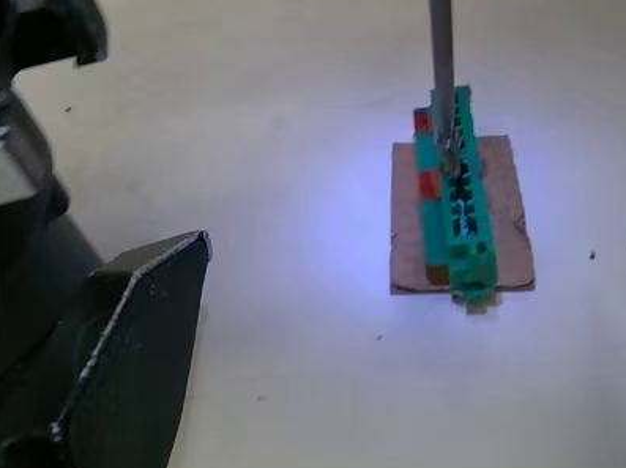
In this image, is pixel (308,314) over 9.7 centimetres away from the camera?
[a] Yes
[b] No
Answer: a
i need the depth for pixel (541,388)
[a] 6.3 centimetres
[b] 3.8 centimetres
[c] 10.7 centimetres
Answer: c
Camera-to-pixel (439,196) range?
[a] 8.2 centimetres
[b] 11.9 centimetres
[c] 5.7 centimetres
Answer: b
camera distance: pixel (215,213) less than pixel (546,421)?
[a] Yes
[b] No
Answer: b
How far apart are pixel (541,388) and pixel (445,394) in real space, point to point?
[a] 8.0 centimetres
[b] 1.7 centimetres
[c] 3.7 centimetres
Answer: b
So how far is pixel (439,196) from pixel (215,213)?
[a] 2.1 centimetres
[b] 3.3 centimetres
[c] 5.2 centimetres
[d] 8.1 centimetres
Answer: c
